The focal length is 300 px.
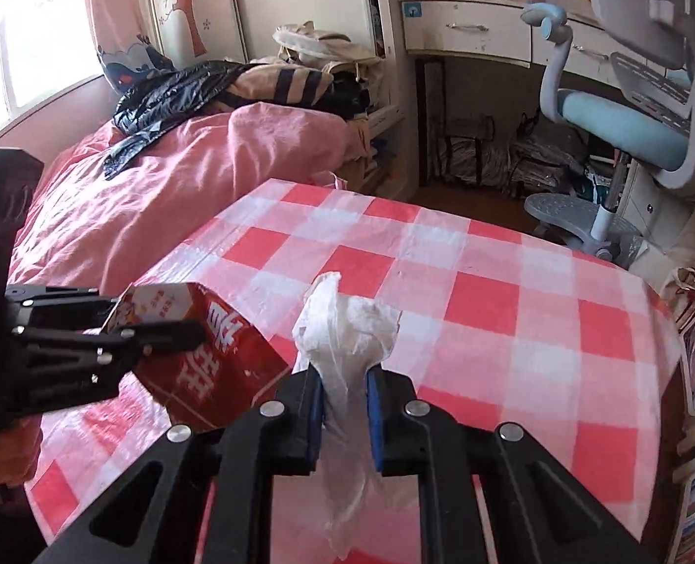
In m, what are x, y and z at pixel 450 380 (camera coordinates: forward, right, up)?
(0.180, 0.066, -0.063)

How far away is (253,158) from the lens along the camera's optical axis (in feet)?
1.404

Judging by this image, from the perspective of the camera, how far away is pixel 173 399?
0.473 feet

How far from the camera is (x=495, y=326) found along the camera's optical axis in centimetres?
20.3

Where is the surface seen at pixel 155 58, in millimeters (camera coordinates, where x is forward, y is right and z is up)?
(902, -890, 1035)

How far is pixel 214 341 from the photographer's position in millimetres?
157

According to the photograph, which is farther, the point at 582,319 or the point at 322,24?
the point at 322,24

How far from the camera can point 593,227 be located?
584 millimetres

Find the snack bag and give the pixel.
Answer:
(212,366)

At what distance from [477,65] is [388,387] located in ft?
4.974

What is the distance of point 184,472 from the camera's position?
0.167 ft

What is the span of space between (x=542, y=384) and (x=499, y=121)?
1.416 m

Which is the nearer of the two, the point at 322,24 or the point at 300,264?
the point at 300,264

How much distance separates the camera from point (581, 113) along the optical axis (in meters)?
0.368

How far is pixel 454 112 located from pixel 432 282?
4.534ft

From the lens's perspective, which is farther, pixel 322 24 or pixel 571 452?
pixel 322 24

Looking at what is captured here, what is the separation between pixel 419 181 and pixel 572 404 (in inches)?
46.89

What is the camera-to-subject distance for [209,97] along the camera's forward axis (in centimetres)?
52.3

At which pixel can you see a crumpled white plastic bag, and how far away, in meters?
(345, 336), 0.103 meters

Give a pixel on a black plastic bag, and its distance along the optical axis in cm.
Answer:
(167,95), 62.3 cm
